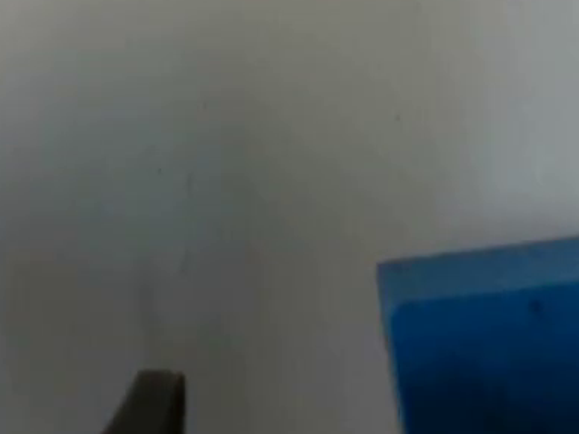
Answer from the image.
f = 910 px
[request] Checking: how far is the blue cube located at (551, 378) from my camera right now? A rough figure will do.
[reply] 5 inches.
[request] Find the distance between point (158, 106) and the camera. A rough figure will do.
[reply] 8 inches.
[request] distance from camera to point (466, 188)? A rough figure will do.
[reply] 7 inches.
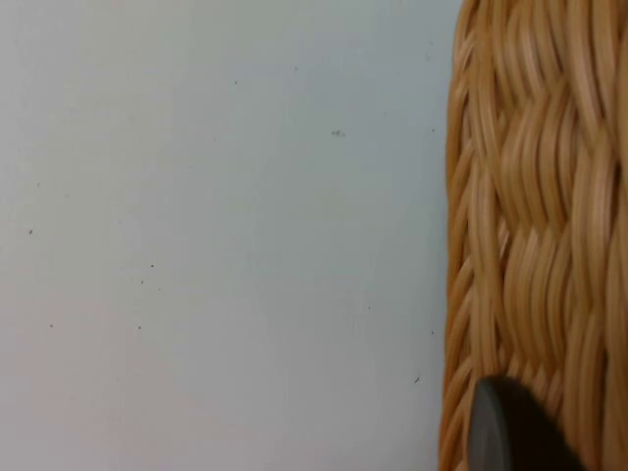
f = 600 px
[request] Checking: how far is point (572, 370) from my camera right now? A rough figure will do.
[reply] 4 inches.
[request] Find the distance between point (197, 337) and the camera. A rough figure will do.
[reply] 8 inches.
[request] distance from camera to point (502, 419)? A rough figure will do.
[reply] 4 inches.
